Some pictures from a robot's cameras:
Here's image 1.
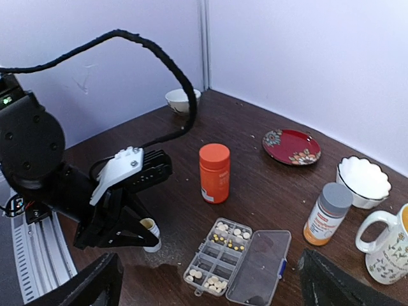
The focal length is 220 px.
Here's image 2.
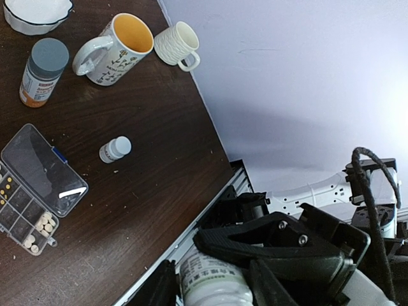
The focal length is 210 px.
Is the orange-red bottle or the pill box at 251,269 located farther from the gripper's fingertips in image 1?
orange-red bottle
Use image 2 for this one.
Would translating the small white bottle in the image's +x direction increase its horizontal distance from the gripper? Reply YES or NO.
NO.
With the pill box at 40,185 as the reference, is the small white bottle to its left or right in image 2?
right
